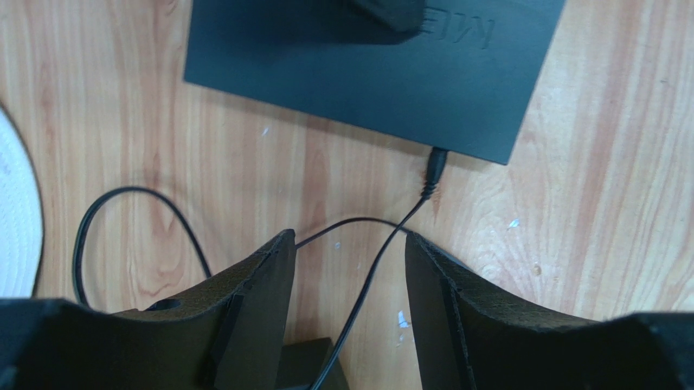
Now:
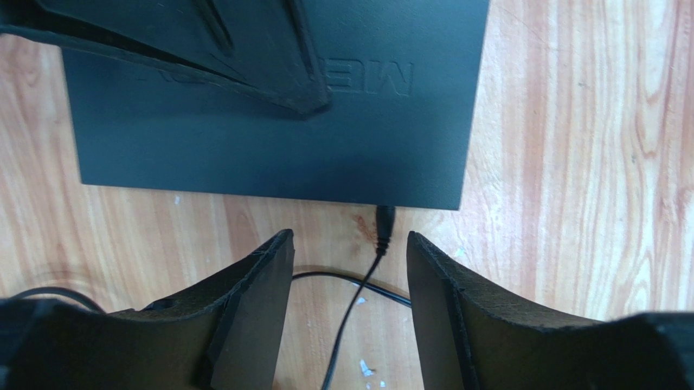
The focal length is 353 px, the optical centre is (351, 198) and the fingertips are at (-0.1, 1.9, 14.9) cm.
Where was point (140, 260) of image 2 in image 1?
[221, 181]
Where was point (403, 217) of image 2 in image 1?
[466, 180]
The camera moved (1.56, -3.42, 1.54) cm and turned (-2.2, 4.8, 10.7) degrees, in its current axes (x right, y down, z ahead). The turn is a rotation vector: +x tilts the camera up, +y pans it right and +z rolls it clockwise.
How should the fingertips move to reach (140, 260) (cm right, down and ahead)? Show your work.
In image 1: (221, 181)
Lens distortion: small
Corrected for the turn = (221, 181) rotated by (2.2, -4.8, -10.7) degrees = (184, 195)
Shift in y = 195 - 260 = -65 px
Pixels from centre = 195 - 198 = -3 px
Depth = (focal length · move down - pixels from centre · move ahead) / shift = (353 · (-3.42) - (-3) · 1.54) / (-65) = (-1207.26 - (-4.62)) / (-65) = -1202.64 / (-65) = 18.5 cm
Right of the camera = (x - centre x) · depth / focal length = (140 - 351) · 18.5 / 353 = -11.1 cm
Down from the camera = (y - centre y) · depth / focal length = (260 - 198) · 18.5 / 353 = 3.2 cm
Offset = (right, down, depth) - fingertips = (-11.1, 3.2, 18.5) - (-0.1, 1.9, 14.9) = (-11.0, 1.3, 3.6) cm
Would the fingertips close on that exact spot? no
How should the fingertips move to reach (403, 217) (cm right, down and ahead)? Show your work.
In image 1: (466, 180)
Lens distortion: small
Corrected for the turn = (466, 180) rotated by (2.2, -4.8, -10.7) degrees = (428, 149)
Shift in y = 149 - 217 = -68 px
Pixels from centre = 149 - 198 = -49 px
Depth = (focal length · move down - pixels from centre · move ahead) / shift = (353 · (-3.42) - (-49) · 1.54) / (-68) = (-1207.26 - (-75.46)) / (-68) = -1131.8 / (-68) = 16.6 cm
Right of the camera = (x - centre x) · depth / focal length = (403 - 351) · 16.6 / 353 = 2.4 cm
Down from the camera = (y - centre y) · depth / focal length = (217 - 198) · 16.6 / 353 = 0.9 cm
Offset = (right, down, depth) - fingertips = (2.4, 0.9, 16.6) - (-0.1, 1.9, 14.9) = (2.5, -1.0, 1.7) cm
Would the fingertips close on that exact spot? no
